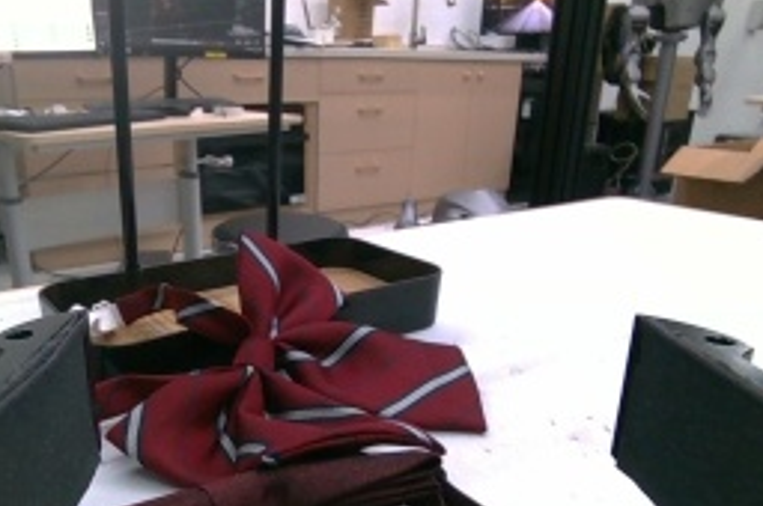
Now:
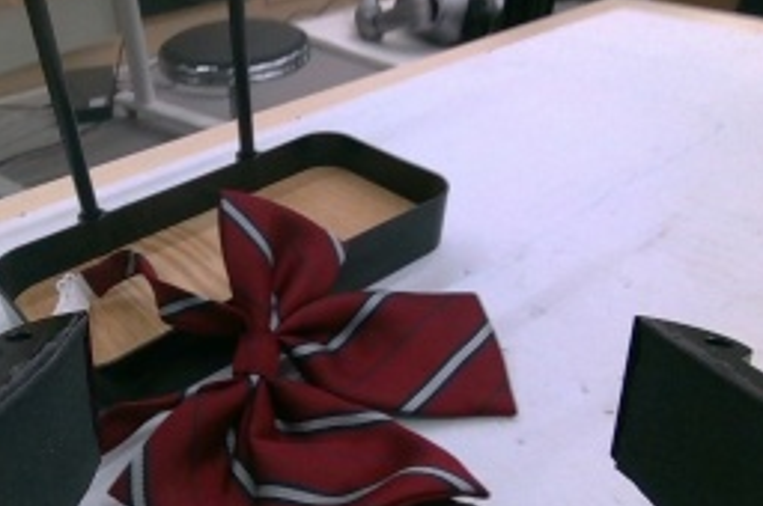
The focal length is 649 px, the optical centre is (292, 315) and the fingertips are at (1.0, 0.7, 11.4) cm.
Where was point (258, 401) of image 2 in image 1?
[251, 387]
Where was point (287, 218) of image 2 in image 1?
[297, 264]
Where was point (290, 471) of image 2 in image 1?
[270, 434]
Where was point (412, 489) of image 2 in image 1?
[373, 427]
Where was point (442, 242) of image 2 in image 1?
[436, 322]
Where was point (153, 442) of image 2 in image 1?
[152, 402]
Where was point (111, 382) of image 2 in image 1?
[119, 369]
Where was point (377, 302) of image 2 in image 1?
[366, 331]
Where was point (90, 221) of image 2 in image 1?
[132, 270]
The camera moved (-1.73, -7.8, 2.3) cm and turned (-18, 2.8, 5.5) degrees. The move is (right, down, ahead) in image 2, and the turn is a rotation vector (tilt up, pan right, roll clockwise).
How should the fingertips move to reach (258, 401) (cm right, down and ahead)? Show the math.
In image 1: (251, 387)
Lens distortion: small
Without the rotation = (251, 387) rotated by (18, -2.8, -5.5) degrees = (215, 186)
Disparity in y = 186 - 401 = -215 px
Pixels from centre = 186 - 315 = -129 px
Depth = (focal length · move down - pixels from centre · move ahead) / disparity = (649 · (-7.8) - (-129) · 2.3) / (-215) = (-5062.2 - (-296.7)) / (-215) = -4765.5 / (-215) = 22.2 cm
Right of the camera = (x - centre x) · depth / focal length = (258 - 292) · 22.2 / 649 = -1.2 cm
Down from the camera = (y - centre y) · depth / focal length = (401 - 315) · 22.2 / 649 = 2.9 cm
Offset = (right, down, depth) - fingertips = (-1.2, 2.9, 22.2) - (1.0, 0.7, 11.4) = (-2.2, 2.2, 10.8) cm
Would the fingertips close on that exact spot? no
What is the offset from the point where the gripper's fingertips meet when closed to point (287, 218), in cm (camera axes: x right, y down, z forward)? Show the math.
In image 1: (297, 264)
Lens distortion: small
Without the rotation = (297, 264) rotated by (18, -2.8, -5.5) degrees = (248, 48)
Disparity in y = 48 - 218 = -170 px
Pixels from centre = 48 - 315 = -267 px
Depth = (focal length · move down - pixels from centre · move ahead) / disparity = (649 · (-7.8) - (-267) · 2.3) / (-170) = (-5062.2 - (-614.1)) / (-170) = -4448.1 / (-170) = 26.2 cm
Right of the camera = (x - centre x) · depth / focal length = (287 - 292) · 26.2 / 649 = -0.2 cm
Down from the camera = (y - centre y) · depth / focal length = (218 - 315) · 26.2 / 649 = -3.9 cm
Offset = (right, down, depth) - fingertips = (-0.2, -3.9, 26.2) - (1.0, 0.7, 11.4) = (-1.2, -4.6, 14.8) cm
Would the fingertips close on that exact spot? no
